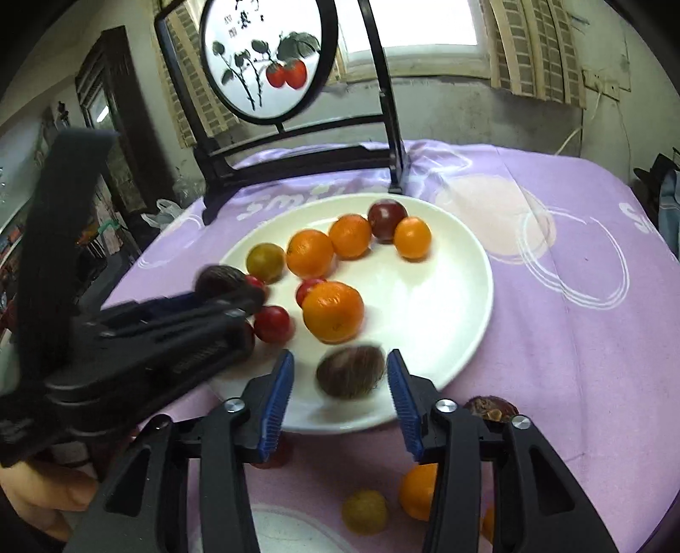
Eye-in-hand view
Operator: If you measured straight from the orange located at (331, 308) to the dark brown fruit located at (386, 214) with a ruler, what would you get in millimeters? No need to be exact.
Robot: 120 millimeters
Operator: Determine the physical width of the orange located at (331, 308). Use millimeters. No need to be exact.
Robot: 43 millimeters
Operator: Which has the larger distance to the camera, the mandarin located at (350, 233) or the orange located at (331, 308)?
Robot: the mandarin
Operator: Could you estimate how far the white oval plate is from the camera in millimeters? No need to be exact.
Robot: 197 millimeters
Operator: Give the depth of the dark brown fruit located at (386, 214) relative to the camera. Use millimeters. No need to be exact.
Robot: 243 millimeters
